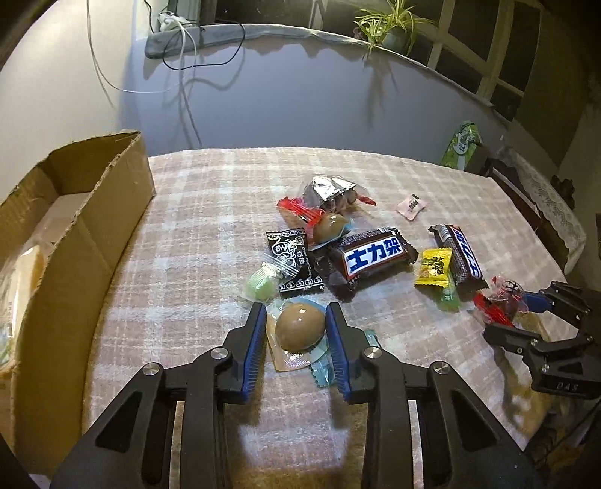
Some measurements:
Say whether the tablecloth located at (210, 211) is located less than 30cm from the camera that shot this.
Yes
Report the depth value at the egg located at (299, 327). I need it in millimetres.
113mm
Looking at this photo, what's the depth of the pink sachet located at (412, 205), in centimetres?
22.5cm
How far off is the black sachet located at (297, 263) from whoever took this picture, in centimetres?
14.8cm
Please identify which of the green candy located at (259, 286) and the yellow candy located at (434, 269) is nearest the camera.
The green candy
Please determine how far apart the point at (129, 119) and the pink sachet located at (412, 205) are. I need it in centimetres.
66.1cm
